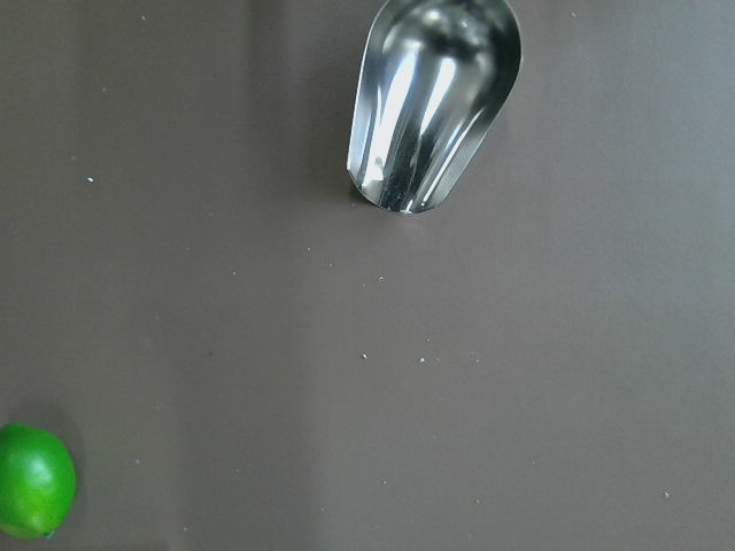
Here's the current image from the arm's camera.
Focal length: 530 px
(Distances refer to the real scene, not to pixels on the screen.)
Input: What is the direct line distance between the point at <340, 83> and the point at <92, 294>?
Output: 0.225 metres
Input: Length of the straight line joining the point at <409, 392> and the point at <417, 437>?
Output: 0.032 metres
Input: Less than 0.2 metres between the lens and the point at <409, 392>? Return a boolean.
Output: false
